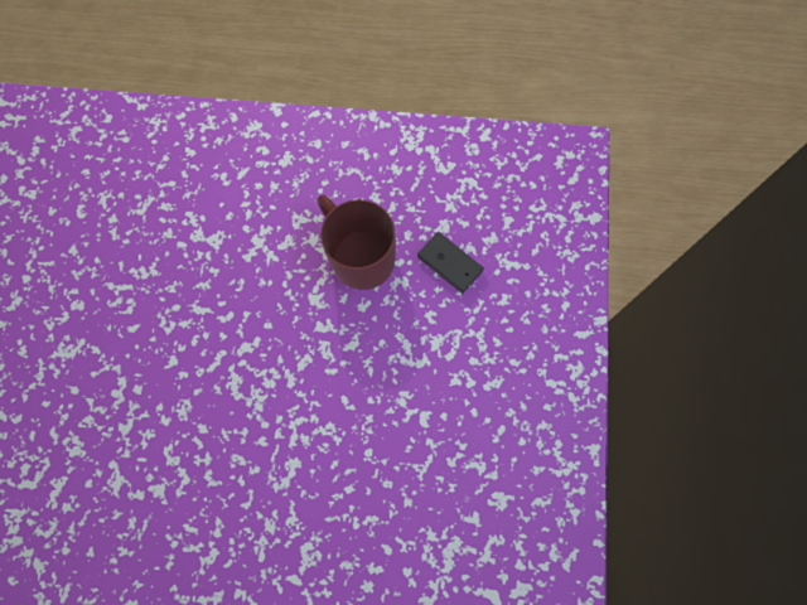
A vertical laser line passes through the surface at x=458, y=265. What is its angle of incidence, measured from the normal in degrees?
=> 0 deg
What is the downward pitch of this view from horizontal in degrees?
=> 74 deg
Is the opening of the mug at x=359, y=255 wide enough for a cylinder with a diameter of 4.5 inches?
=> no
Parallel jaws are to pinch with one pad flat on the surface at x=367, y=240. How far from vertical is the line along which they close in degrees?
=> 0 deg
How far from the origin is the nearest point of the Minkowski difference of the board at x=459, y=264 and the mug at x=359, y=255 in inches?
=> 0.9 inches
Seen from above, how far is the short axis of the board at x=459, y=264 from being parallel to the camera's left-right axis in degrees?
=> 45 deg
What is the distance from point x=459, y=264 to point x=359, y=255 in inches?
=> 4.3 inches
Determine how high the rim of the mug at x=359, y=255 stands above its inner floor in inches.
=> 2.9 inches
